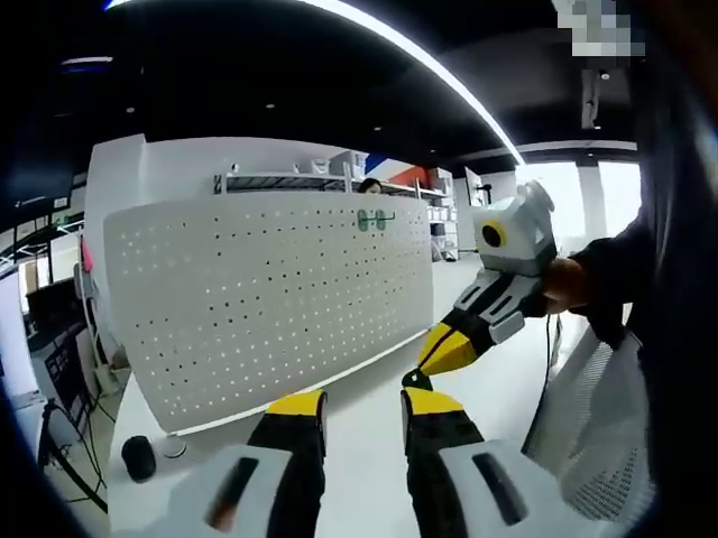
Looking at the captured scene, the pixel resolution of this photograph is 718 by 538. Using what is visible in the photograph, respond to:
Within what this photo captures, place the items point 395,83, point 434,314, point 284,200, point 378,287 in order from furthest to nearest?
point 395,83 → point 434,314 → point 378,287 → point 284,200

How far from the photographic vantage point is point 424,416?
8.3 centimetres

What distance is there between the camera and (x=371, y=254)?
1.623 ft

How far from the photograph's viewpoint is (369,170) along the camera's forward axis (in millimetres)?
4057

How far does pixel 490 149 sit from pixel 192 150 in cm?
525.4

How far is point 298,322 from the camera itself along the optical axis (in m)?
0.40

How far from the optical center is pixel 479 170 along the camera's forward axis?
478.4 centimetres

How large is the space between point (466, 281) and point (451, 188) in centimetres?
415.3

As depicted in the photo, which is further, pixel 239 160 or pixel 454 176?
pixel 454 176

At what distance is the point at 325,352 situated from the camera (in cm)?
43.8

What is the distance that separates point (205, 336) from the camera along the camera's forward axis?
0.965ft

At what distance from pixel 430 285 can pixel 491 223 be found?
48.0 centimetres

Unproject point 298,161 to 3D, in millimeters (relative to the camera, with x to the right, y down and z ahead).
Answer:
(-862, -1617, 2933)

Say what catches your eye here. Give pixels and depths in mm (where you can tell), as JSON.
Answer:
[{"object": "window", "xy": [562, 200]}, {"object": "long light strip", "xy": [426, 62]}, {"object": "white pegboard", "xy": [269, 302], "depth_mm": 362}]

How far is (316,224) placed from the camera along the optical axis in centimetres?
40.6

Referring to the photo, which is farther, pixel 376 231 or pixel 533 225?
pixel 376 231

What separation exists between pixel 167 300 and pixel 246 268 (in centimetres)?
13.6

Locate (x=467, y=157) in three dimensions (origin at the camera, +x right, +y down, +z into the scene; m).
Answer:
(2.295, -2.623, 4.289)
